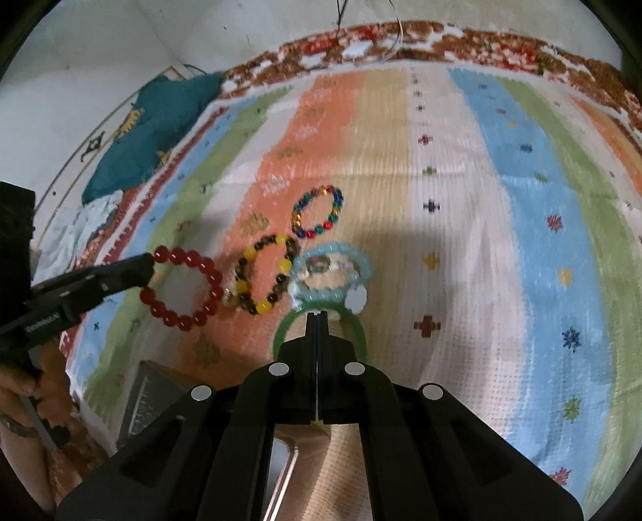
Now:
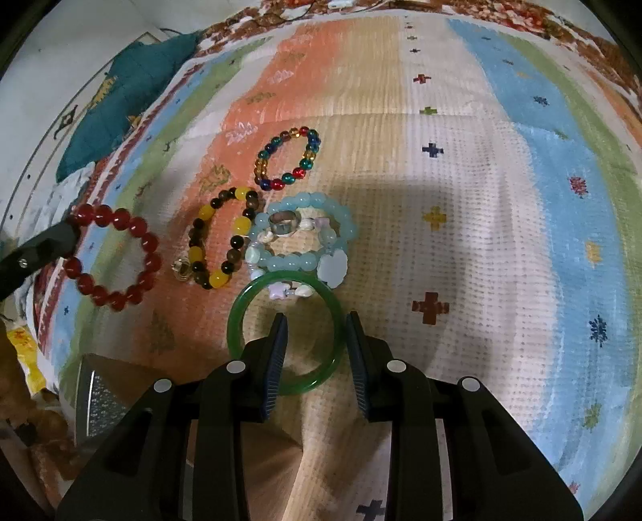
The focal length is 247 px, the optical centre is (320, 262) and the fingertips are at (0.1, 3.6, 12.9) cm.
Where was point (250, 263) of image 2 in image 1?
[292, 295]
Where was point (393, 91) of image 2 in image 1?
[401, 153]
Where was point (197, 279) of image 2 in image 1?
[244, 306]
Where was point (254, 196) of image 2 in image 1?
[292, 243]
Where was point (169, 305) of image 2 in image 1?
[216, 326]
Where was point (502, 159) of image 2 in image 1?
[486, 210]
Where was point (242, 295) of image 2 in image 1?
[284, 319]
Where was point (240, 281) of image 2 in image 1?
[282, 309]
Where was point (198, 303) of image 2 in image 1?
[244, 325]
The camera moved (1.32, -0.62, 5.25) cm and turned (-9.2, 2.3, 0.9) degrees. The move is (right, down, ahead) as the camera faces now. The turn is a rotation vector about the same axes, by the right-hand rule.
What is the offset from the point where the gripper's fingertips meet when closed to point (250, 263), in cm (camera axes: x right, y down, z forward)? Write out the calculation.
In image 1: (292, 295)
Lens distortion: too large to triangulate
Depth ≈ 15.7 cm
Right of the camera ≈ -4.6 cm
Down from the camera ≈ 0.0 cm
Offset = (right, down, depth) - fingertips = (-4.6, 0.0, 15.7) - (0.1, 3.6, 12.9) = (-4.7, -3.6, 2.8) cm
If I closed now, would that point be between the fingertips? no
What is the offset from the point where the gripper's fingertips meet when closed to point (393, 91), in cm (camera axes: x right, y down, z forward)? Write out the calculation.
In image 1: (401, 153)
Lens distortion: too large to triangulate
Depth ≈ 19.5 cm
Right of the camera ≈ 7.3 cm
Down from the camera ≈ -17.0 cm
Offset = (right, down, depth) - fingertips = (7.3, -17.0, 19.5) - (0.1, 3.6, 12.9) = (7.2, -20.6, 6.6) cm
If I closed now, would that point be between the fingertips? no
